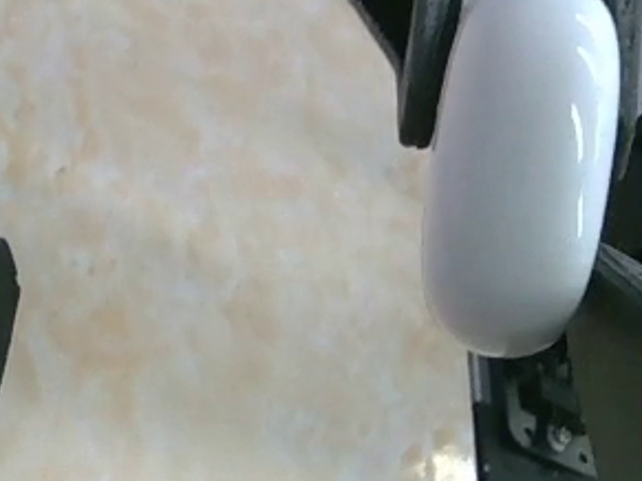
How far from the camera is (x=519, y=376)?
545 mm

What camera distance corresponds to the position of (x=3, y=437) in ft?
1.132

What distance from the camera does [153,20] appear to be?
0.532 meters

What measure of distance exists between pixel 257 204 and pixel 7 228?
0.482 feet

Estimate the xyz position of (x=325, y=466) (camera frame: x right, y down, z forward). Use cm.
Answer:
(0.1, 9.9, 43.5)

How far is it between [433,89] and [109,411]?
0.887 feet

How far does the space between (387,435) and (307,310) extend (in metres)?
0.071

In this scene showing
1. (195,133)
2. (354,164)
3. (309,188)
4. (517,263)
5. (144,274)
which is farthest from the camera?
(354,164)

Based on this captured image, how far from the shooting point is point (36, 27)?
46.8 cm

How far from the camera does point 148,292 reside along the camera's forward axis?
1.389 feet

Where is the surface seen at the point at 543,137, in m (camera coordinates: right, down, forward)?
(0.027, -0.013, 0.117)

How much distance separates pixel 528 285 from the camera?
0.401 feet

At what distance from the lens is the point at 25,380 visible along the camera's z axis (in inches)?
14.26

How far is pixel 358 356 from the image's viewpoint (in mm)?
486

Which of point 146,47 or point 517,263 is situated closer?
point 517,263

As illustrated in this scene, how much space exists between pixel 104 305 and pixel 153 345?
1.05 inches

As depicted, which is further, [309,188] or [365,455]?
[309,188]

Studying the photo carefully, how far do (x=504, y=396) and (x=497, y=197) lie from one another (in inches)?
16.78

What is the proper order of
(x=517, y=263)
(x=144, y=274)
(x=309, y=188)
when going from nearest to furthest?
(x=517, y=263), (x=144, y=274), (x=309, y=188)

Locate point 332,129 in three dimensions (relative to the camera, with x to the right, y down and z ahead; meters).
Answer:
(0.006, -0.069, 0.584)

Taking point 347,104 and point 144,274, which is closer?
point 144,274

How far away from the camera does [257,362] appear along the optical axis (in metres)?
0.442

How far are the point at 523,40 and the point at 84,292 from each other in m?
0.313
